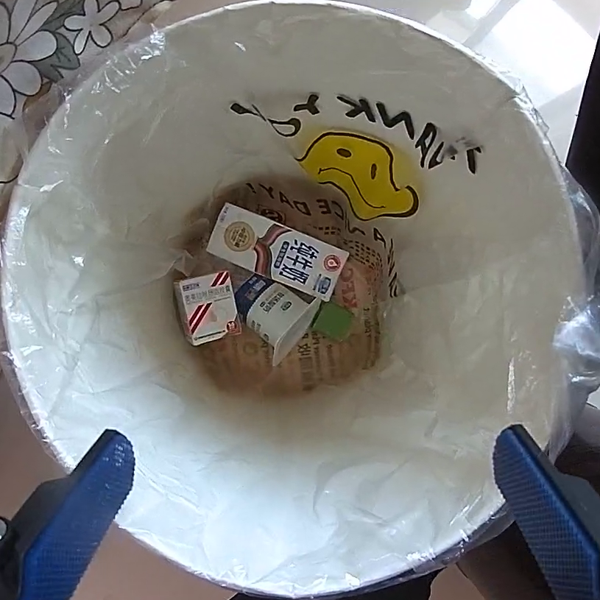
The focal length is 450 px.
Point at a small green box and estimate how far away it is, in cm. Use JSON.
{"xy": [333, 322], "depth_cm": 41.7}
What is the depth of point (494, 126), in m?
0.18
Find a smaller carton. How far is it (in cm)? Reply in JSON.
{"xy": [276, 315], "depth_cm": 39.6}
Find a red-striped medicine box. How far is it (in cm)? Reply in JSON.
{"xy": [206, 311], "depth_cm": 37.8}
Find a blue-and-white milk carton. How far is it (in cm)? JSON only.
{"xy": [277, 256], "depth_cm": 39.8}
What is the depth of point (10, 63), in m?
0.12
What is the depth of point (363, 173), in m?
0.30
